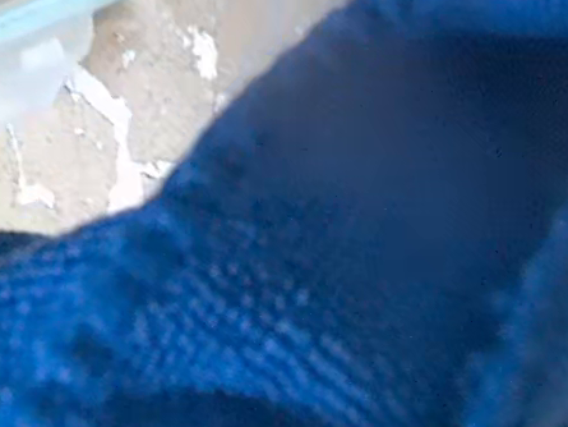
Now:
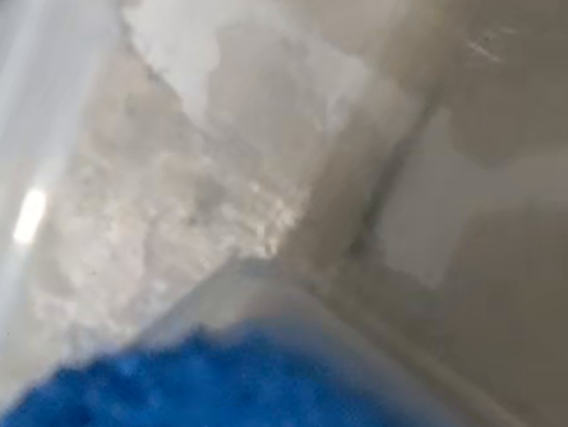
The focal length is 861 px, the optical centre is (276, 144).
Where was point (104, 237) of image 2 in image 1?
out of view
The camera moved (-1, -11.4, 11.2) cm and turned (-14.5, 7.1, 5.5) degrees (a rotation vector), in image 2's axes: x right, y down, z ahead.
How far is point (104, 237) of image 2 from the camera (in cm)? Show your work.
Same point in image 1: out of view, so can't triangulate
Estimated depth ≈ 10.8 cm
